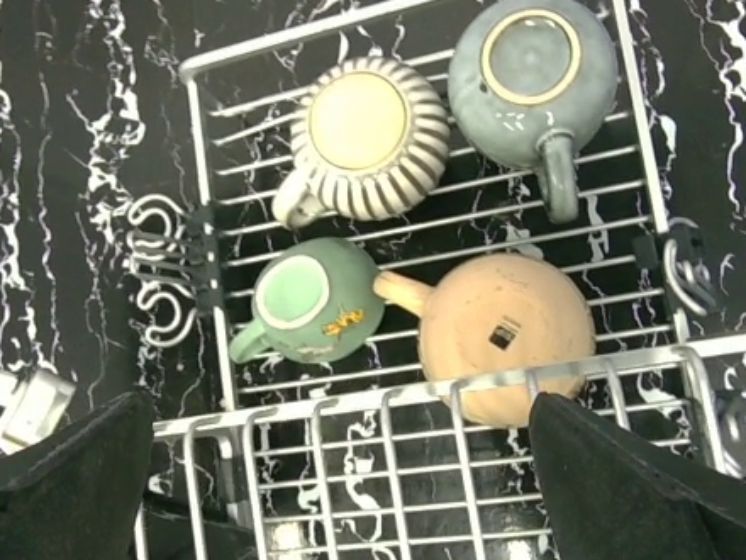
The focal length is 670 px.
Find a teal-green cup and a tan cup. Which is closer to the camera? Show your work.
Teal-green cup: pixel (316, 306), depth ~ 41.2 cm
Tan cup: pixel (504, 313), depth ~ 35.6 cm
Compare the depths: 35.6 < 41.2
Closer: tan cup
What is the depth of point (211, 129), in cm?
55.8
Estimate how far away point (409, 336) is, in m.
0.50
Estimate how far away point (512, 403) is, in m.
0.35
